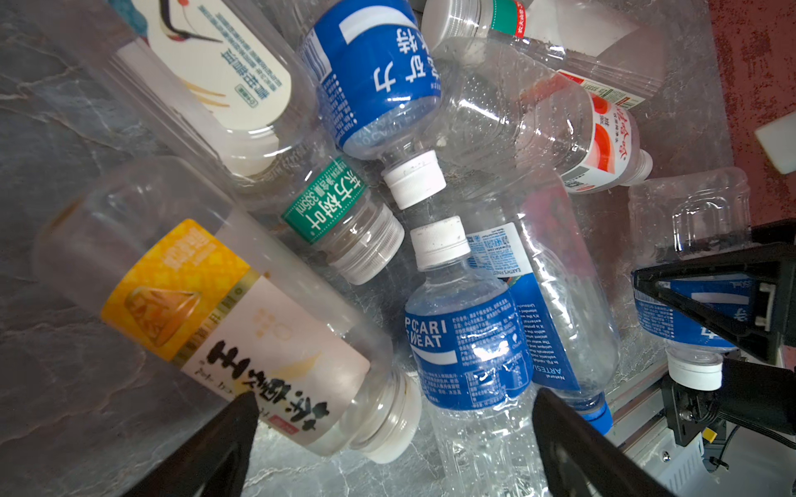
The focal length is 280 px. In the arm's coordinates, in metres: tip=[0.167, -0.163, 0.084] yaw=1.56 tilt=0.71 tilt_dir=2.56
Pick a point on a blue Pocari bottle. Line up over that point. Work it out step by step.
Blue Pocari bottle: at (469, 344)
Going straight down, the gripper lands at: (370, 386)
Offset right in the image ≈ 0.050 m
Offset up in the image ≈ 0.012 m
Image right, in the arm's axes = (cos(yaw), sin(yaw)) = (cos(1.56), sin(1.56)) = (0.011, 1.000)
Image up, in the arm's axes = (-sin(yaw), cos(yaw)) = (-1.000, 0.011)
Move = offset right × image right + offset up × image up = 0.050 × (0.011, 1.000) + 0.012 × (-1.000, 0.011) = (-0.011, 0.050) m
Target = tip + move = (0.167, -0.163) + (-0.011, 0.050) = (0.156, -0.113) m
Distance to move = √((-0.011)² + 0.050²) = 0.051 m
Already lined up (within 0.02 m)? 0.051 ≥ 0.02, so no
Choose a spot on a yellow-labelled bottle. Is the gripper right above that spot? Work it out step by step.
Yellow-labelled bottle: at (206, 318)
Going straight down, the gripper lands at: (370, 386)
Offset right in the image ≈ -0.057 m
Offset up in the image ≈ 0.029 m
Image right, in the arm's axes = (cos(yaw), sin(yaw)) = (cos(1.56), sin(1.56)) = (0.011, 1.000)
Image up, in the arm's axes = (-sin(yaw), cos(yaw)) = (-1.000, 0.011)
Move = offset right × image right + offset up × image up = -0.057 × (0.011, 1.000) + 0.029 × (-1.000, 0.011) = (-0.030, -0.057) m
Target = tip + move = (0.167, -0.163) + (-0.030, -0.057) = (0.137, -0.220) m
Distance to move = √((-0.030)² + (-0.057)²) = 0.064 m
Lined up (within 0.02 m)? 0.064 ≥ 0.02, so no
